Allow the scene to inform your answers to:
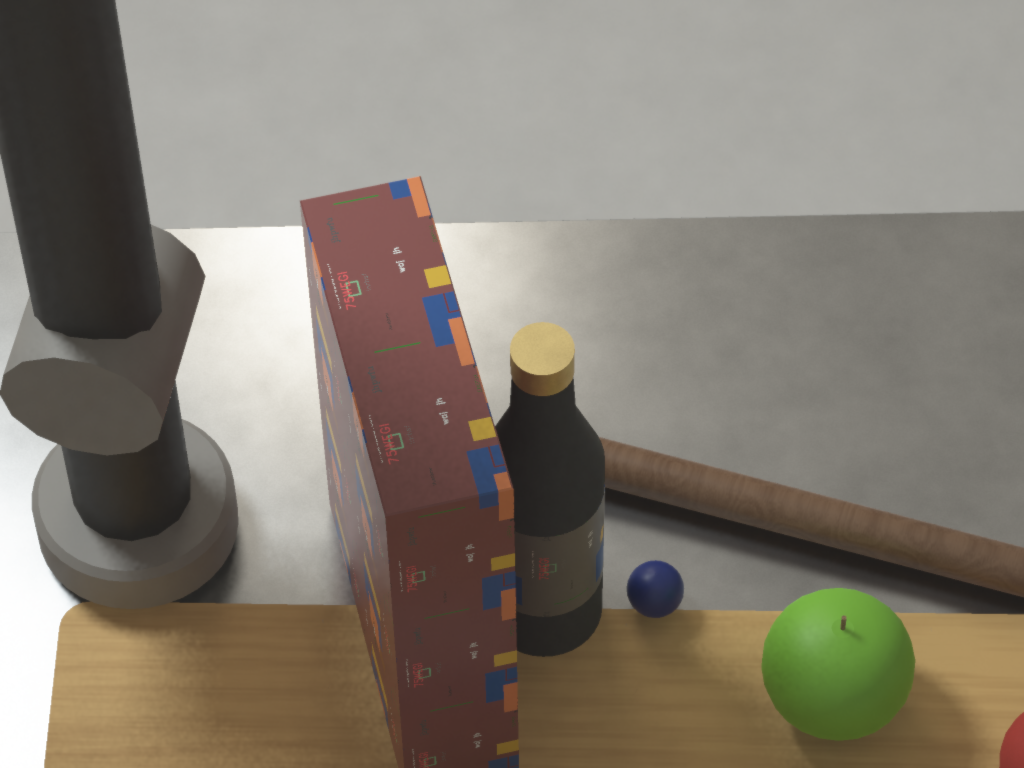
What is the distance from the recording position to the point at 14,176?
158.7cm

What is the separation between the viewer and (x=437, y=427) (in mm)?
1584

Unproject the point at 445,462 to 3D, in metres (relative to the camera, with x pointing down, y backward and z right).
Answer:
(0.035, -1.573, -0.029)

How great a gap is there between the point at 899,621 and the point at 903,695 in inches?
1.46

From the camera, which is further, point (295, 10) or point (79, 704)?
point (295, 10)

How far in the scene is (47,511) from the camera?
183.2 cm

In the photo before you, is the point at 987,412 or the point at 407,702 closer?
the point at 407,702

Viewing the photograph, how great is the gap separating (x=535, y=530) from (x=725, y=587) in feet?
0.532

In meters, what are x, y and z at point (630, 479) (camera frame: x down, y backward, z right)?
(0.050, -1.857, 0.062)

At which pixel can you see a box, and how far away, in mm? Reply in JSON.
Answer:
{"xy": [414, 477], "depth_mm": 1569}

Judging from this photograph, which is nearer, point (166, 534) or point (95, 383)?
point (95, 383)

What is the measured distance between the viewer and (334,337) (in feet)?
5.330

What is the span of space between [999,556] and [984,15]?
48.62 inches

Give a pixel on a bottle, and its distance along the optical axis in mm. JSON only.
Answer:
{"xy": [553, 495], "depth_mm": 1701}

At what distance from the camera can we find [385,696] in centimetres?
176.9

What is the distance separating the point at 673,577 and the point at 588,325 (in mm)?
185

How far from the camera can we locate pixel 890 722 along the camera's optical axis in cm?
179.6

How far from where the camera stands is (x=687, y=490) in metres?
1.851

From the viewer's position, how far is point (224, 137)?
9.570 ft
